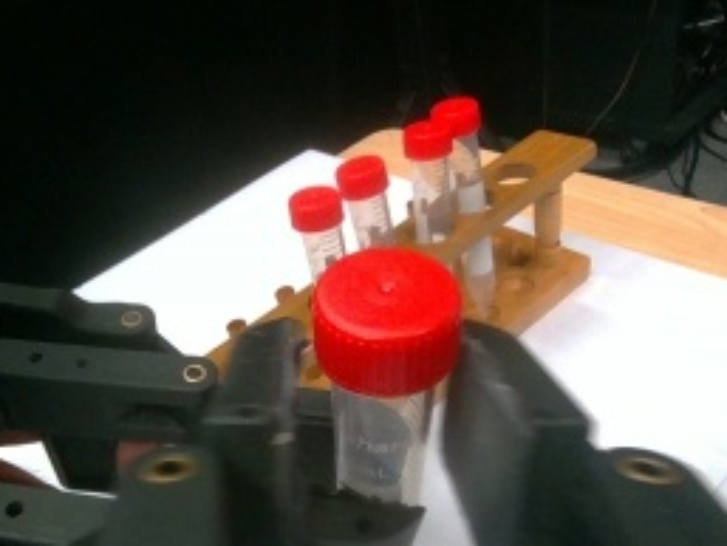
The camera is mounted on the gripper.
the wooden tube rack @ (x=541, y=270) camera depth:
35.4 centimeters
depth to the red cap @ (x=388, y=292):
8.4 centimeters
the red cap @ (x=388, y=292) aperture needed:
1.9 centimeters
